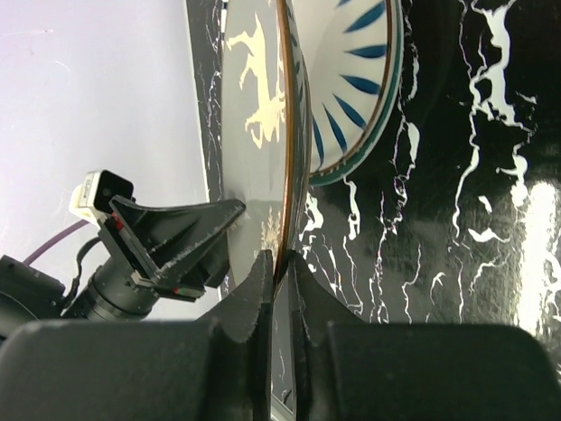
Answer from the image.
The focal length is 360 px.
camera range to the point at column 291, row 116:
11 centimeters.
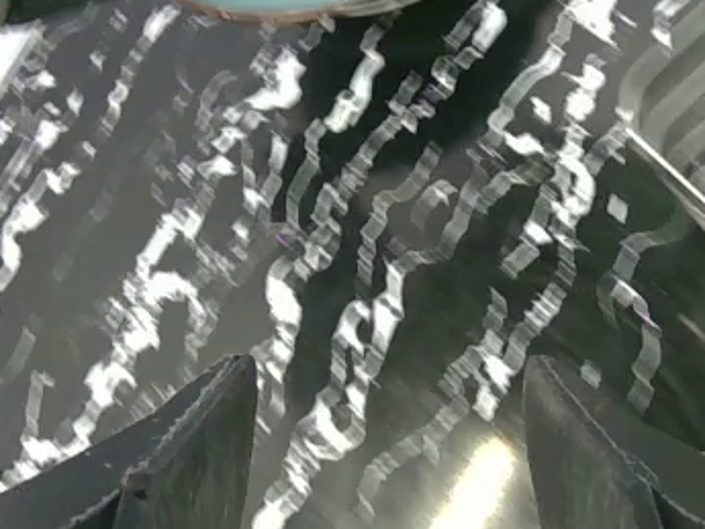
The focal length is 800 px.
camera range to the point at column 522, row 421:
36 centimeters.
